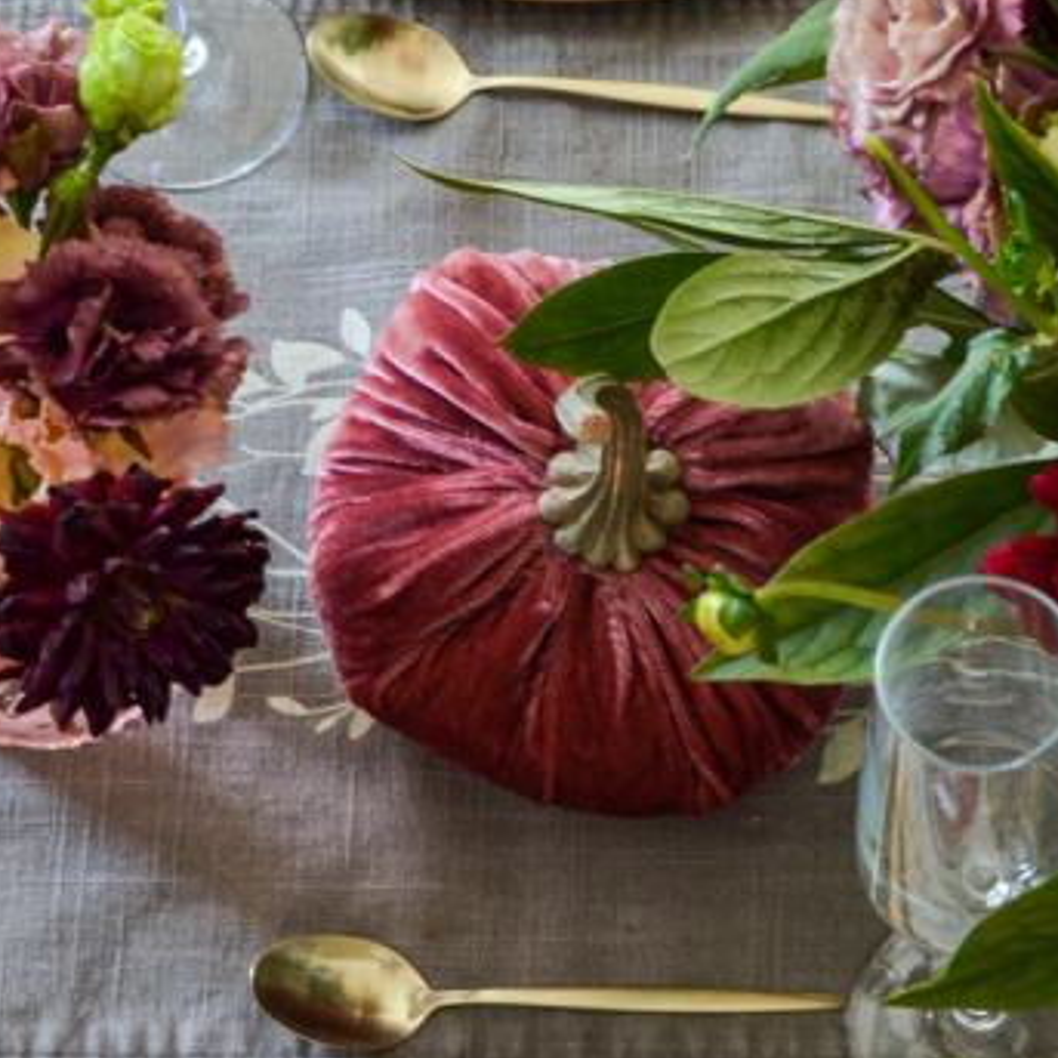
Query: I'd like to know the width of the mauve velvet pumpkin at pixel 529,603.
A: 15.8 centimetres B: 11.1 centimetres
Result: A
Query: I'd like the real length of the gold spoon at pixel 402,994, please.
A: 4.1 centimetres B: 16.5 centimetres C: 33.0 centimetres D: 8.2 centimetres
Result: B
